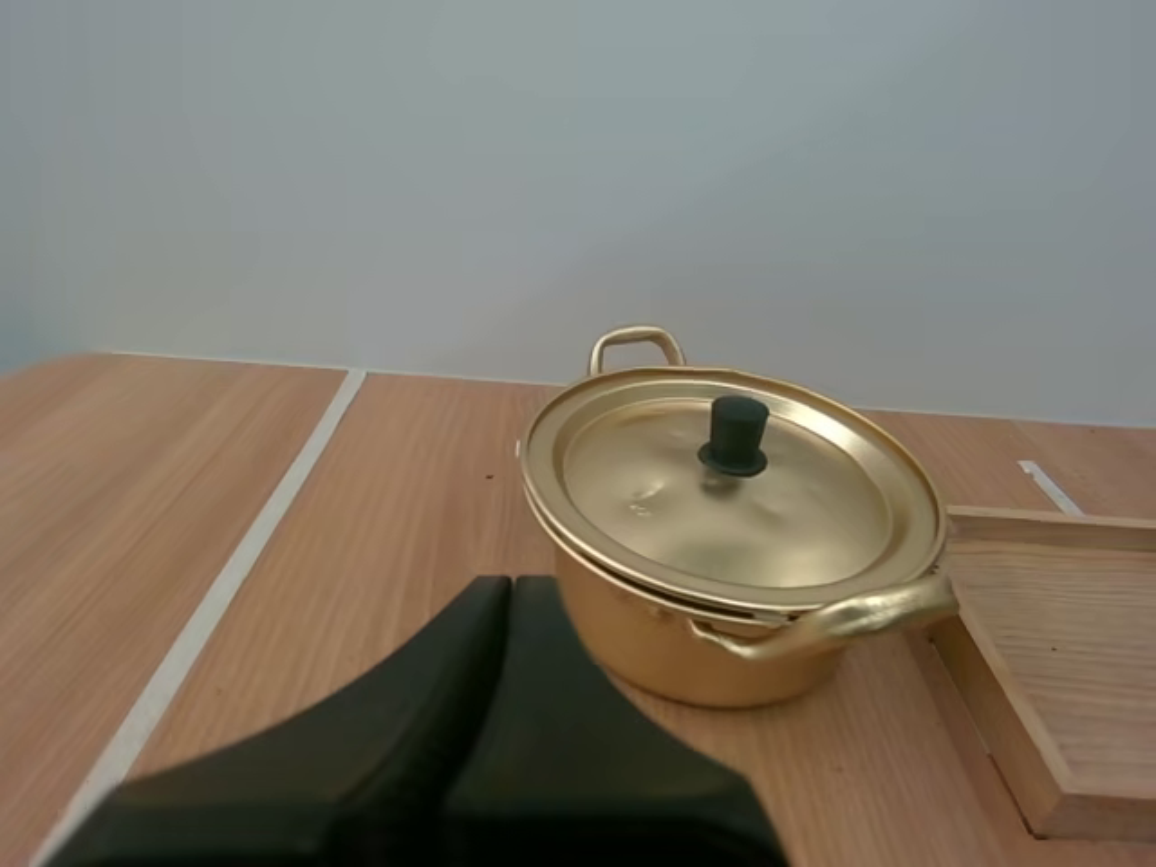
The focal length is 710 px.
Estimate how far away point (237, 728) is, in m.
0.251
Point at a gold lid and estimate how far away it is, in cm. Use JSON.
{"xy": [840, 519], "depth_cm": 26.6}
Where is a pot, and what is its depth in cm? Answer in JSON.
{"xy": [745, 528], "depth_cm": 25.6}
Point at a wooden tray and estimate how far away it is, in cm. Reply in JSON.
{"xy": [1050, 645], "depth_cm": 30.6}
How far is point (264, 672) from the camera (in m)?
0.273
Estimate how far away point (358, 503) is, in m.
0.370
